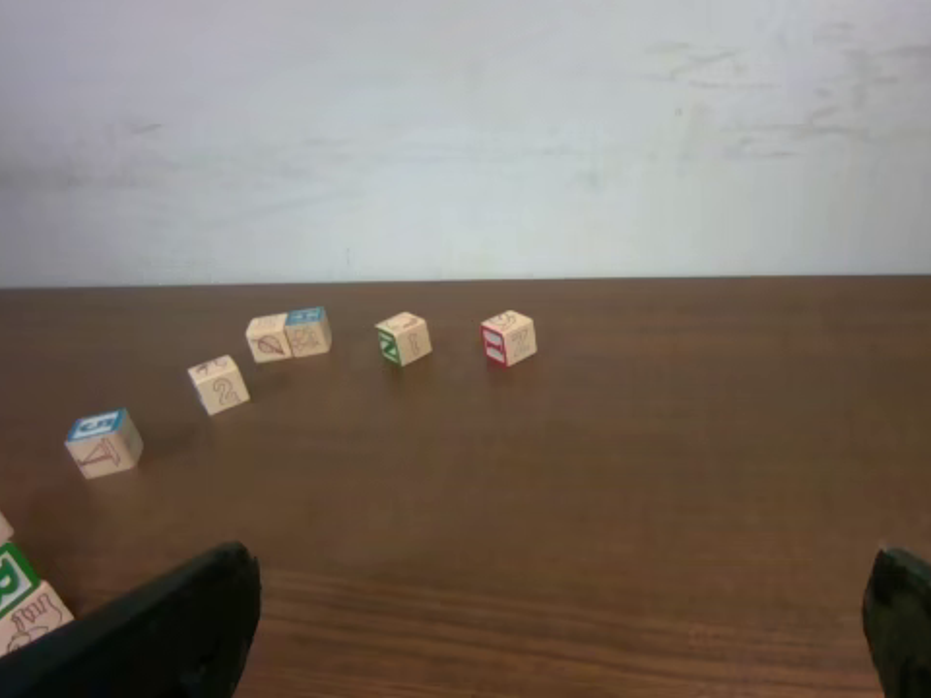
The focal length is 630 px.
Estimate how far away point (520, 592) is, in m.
0.304
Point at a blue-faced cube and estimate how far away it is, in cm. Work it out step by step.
Pixel: (105, 439)
Edges: (97, 416), (111, 472)
Size in pixels = √((111 - 97)² + (472 - 416)²) = 58 px
Physical size ≈ 3.8 cm
Depth = focal length · physical size / size in pixels = 630 · 3.8 / 58 = 41.3 cm
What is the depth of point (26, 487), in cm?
40.8
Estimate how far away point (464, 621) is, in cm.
29.2
